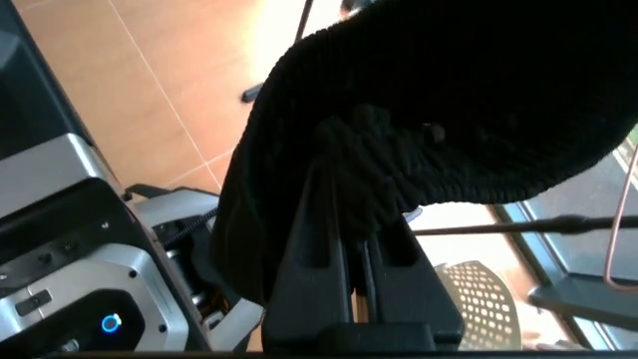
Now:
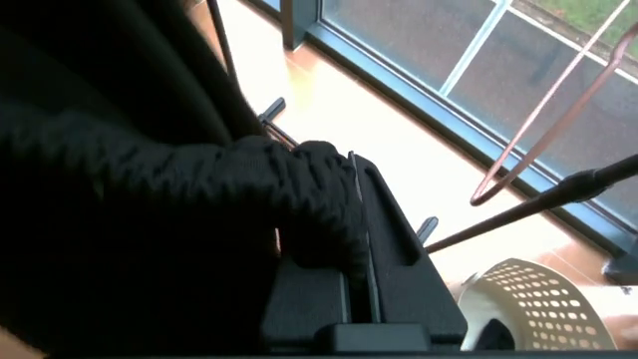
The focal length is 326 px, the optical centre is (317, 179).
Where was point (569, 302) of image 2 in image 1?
[501, 306]
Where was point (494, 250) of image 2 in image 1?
[457, 251]
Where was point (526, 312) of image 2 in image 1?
[463, 305]
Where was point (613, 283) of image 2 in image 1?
[532, 304]
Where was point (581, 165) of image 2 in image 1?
[552, 207]
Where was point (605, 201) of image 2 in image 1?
[555, 241]
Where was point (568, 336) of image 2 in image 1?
[489, 330]
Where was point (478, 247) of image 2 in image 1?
[445, 244]
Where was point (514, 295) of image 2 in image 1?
[460, 290]
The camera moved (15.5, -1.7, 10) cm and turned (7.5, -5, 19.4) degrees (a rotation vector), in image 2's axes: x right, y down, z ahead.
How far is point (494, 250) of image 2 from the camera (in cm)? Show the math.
Same point in image 1: (457, 251)
Lens distortion: small
Corrected for the turn = (457, 251) rotated by (-7.5, 5, -19.4) degrees = (521, 240)
Disparity in x = 521 - 494 = 27 px
Pixels from centre = 521 - 317 = 204 px
Depth = (focal length · move right - pixels from centre · move ahead) / disparity = (326 · 15.5 - 204 · 10) / 27 = (5053 - 2040) / 27 = 3013 / 27 = 111.6 cm
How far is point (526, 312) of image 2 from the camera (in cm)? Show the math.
Same point in image 1: (463, 305)
Lens distortion: small
Corrected for the turn = (463, 305) rotated by (-7.5, 5, -19.4) degrees = (553, 296)
Disparity in x = 553 - 526 = 27 px
Pixels from centre = 553 - 317 = 236 px
Depth = (focal length · move right - pixels from centre · move ahead) / disparity = (326 · 15.5 - 236 · 10) / 27 = (5053 - 2360) / 27 = 2693 / 27 = 99.7 cm
